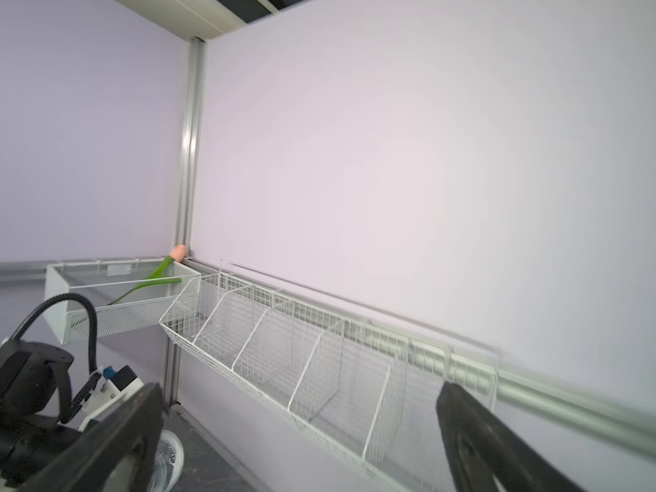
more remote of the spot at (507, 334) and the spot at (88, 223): the spot at (88, 223)
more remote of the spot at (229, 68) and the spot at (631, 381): the spot at (229, 68)
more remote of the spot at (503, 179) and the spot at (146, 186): the spot at (146, 186)
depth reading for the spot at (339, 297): 50 centimeters
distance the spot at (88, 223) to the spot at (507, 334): 80 centimeters
